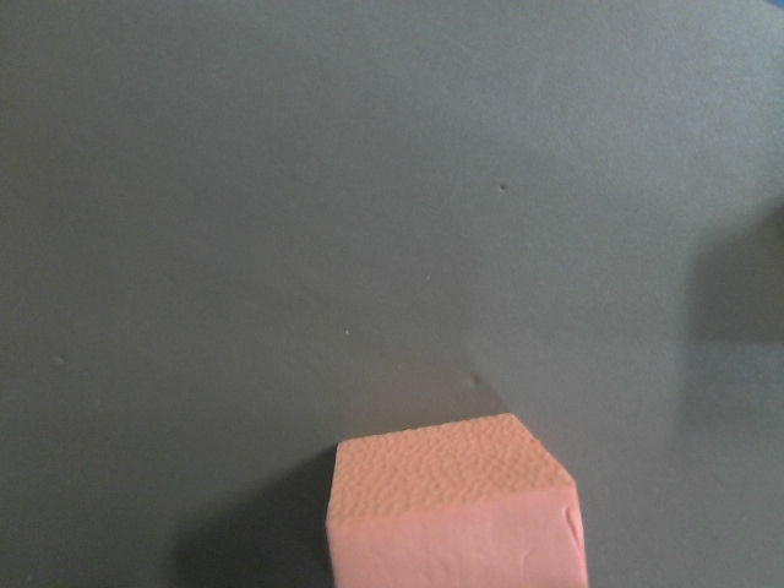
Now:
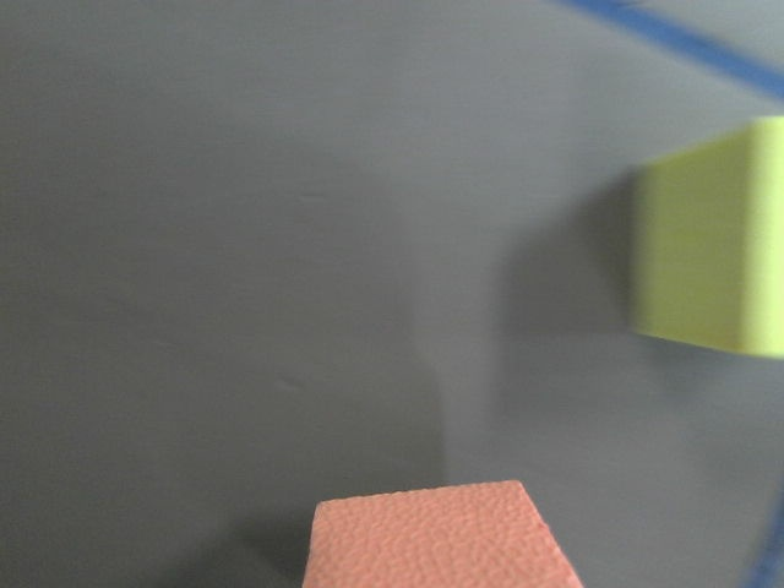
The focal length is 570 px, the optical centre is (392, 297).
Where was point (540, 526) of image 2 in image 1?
moved
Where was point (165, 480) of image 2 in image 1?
hidden
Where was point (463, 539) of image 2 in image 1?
moved
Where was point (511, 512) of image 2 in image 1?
moved
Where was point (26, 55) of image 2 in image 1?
[258, 31]
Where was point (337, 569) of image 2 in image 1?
moved
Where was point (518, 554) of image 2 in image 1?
moved
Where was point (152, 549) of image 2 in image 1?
hidden
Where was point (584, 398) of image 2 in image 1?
out of view
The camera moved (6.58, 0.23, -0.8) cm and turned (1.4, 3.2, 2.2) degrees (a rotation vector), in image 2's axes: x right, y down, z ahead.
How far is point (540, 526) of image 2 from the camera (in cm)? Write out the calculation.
Match in image 1: it moved, so can't triangulate
Depth by eye ≈ 13.9 cm
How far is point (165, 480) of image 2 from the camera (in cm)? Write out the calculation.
Match in image 1: hidden, so can't triangulate
Depth by eye ≈ 19.9 cm
